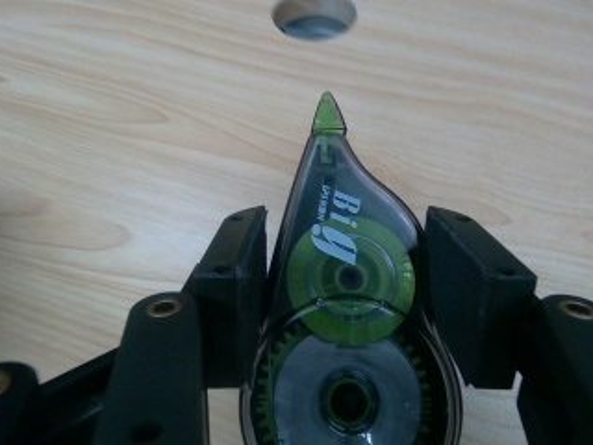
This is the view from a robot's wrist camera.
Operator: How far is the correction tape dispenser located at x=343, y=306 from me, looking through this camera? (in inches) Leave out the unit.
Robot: 3.1
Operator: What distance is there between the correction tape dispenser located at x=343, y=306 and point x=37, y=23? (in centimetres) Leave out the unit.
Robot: 26.8
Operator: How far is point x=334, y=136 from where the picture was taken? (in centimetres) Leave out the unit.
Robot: 9.4
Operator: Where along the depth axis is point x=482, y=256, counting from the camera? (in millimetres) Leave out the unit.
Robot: 74
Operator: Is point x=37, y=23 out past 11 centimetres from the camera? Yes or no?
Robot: yes
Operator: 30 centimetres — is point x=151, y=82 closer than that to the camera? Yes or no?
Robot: yes
